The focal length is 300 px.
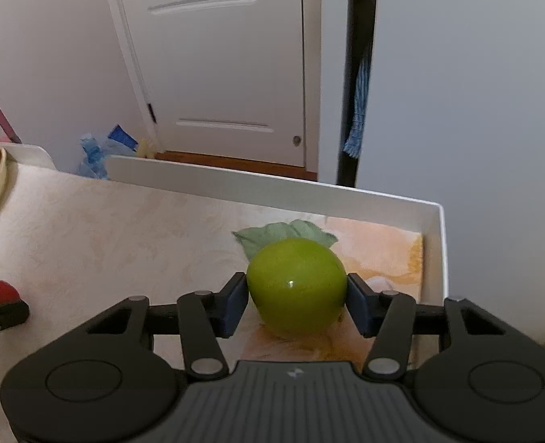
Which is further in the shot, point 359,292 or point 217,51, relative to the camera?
point 217,51

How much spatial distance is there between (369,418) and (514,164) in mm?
265

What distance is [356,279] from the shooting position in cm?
12.4

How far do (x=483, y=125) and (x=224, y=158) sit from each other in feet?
4.426

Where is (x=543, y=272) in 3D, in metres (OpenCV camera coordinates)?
(0.379, 0.078, 0.292)

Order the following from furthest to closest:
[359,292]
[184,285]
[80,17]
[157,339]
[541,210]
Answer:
[80,17] > [541,210] > [184,285] > [157,339] > [359,292]

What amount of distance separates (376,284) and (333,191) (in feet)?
0.212

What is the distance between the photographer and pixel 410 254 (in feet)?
0.596

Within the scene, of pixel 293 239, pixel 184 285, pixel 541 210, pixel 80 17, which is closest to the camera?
pixel 293 239

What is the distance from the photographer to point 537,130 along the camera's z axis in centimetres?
16.6

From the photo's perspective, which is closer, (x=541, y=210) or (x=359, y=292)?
(x=359, y=292)

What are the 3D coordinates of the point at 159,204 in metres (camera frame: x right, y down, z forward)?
(-0.094, -0.013, 0.237)

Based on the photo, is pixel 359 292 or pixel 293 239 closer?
pixel 359 292

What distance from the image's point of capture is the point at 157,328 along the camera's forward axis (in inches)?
3.56

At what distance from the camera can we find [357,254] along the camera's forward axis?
0.623 ft

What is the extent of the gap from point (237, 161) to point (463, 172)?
1.274 m

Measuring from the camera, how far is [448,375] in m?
0.048

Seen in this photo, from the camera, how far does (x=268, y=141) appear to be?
1303 mm

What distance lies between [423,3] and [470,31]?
38 mm

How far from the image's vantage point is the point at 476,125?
18.9 centimetres

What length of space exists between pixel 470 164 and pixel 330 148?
12.7cm

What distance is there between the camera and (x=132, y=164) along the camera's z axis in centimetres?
23.1

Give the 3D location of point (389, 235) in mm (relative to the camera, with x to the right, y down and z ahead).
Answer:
(78, 10, 191)
